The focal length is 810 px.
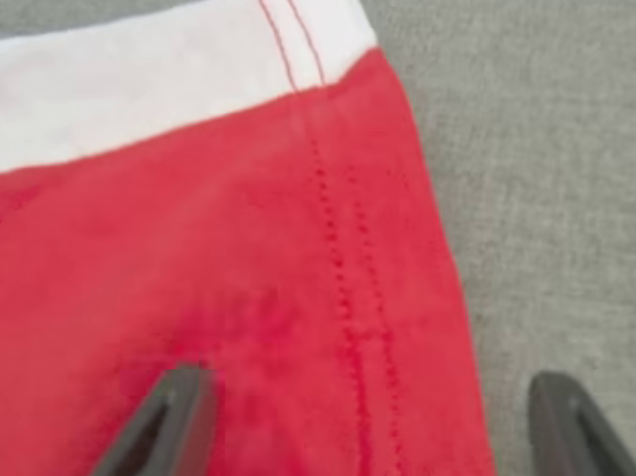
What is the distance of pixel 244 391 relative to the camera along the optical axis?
0.109 metres

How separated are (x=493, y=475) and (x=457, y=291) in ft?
0.096

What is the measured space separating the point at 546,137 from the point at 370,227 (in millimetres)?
38

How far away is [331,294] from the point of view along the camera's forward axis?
0.390 feet

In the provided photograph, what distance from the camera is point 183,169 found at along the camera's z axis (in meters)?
0.142

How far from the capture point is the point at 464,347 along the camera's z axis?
11.0 centimetres

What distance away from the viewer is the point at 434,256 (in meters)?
0.122

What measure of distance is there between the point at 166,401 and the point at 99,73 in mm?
88

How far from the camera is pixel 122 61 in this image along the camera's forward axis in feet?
0.543

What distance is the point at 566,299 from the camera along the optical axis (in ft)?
0.377

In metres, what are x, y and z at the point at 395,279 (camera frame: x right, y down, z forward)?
(0.011, 0.006, 0.119)

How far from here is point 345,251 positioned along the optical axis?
12.4 cm

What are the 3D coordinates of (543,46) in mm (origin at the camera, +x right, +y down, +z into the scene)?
(44, -37, 160)

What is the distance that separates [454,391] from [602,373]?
0.021 metres

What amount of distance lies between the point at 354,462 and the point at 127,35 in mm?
107

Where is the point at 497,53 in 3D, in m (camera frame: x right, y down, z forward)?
(0.035, -0.036, 0.160)

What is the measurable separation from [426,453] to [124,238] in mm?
61

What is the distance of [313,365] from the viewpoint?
111 millimetres
